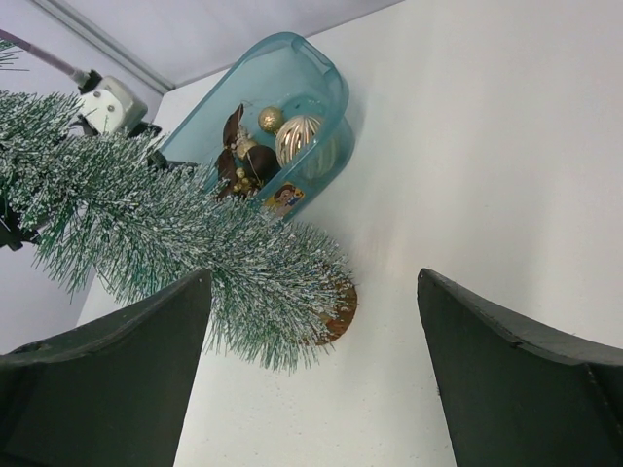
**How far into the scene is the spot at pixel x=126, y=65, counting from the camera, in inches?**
It's roughly 31.5 inches from the lens.

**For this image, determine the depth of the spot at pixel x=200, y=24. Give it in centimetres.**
Somewhere near 67.3 centimetres.

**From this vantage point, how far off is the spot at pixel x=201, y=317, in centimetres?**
The spot at pixel x=201, y=317 sits about 13.7 centimetres away.

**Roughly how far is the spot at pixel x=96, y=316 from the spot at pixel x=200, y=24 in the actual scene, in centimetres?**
I'd say 55.6 centimetres.

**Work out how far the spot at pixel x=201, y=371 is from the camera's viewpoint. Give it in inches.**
Roughly 19.0 inches.

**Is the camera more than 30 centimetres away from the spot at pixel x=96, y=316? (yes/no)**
yes

